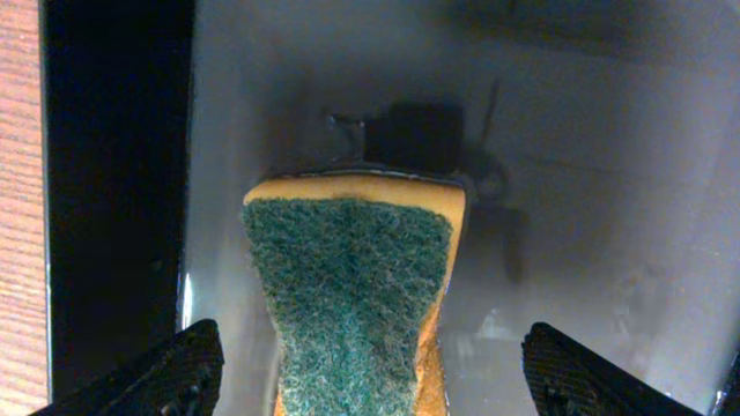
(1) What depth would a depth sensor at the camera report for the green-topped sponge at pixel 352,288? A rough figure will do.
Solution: Around 9 centimetres
